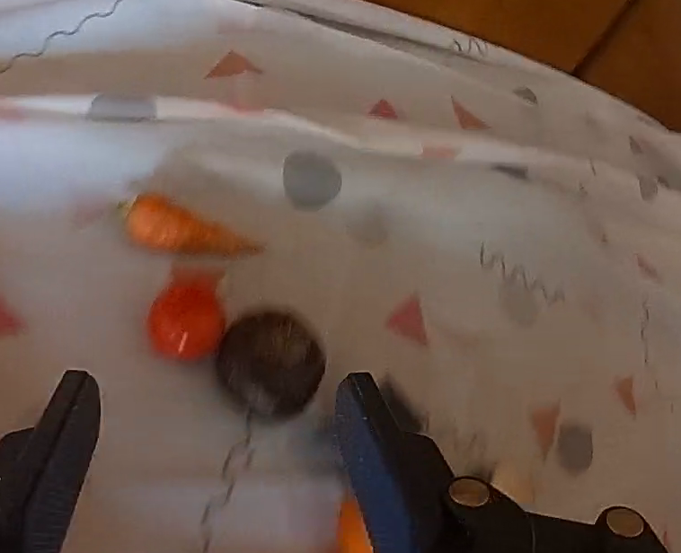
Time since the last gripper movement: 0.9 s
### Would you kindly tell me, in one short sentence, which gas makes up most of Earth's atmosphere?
Nitrogen makes up most of Earth's atmosphere.

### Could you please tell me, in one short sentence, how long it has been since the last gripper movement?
It has been 0.9 s since the last gripper movement.

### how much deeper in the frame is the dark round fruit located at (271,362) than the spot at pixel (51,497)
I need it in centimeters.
13.1

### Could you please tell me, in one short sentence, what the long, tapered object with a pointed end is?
It looks like a carrot.

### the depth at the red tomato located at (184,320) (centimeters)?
19.4

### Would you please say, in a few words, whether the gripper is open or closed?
The gripper is open.

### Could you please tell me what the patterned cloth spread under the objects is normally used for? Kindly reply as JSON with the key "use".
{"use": "covering and protecting a surface"}

